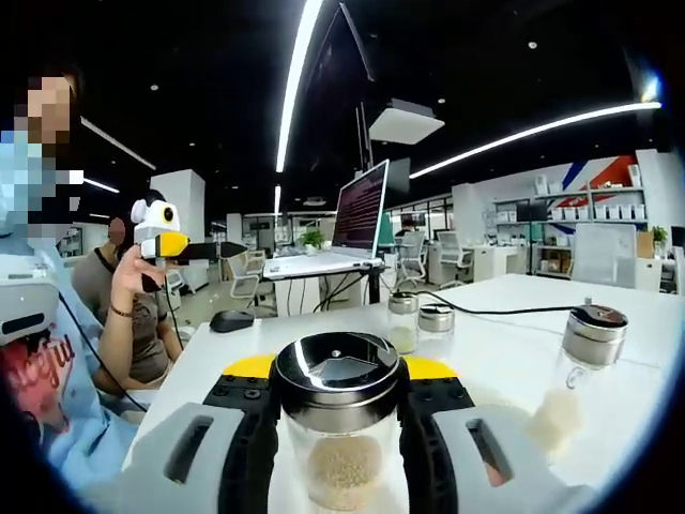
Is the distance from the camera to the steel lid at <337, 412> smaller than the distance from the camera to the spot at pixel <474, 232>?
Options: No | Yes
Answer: Yes
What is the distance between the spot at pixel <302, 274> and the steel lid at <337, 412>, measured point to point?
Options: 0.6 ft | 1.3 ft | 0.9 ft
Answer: 1.3 ft
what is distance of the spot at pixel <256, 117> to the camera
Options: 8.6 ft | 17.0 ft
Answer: 8.6 ft
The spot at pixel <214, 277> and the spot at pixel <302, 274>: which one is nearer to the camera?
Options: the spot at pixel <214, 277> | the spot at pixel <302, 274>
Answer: the spot at pixel <302, 274>
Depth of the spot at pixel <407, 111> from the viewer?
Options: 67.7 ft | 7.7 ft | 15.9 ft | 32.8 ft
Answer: 7.7 ft
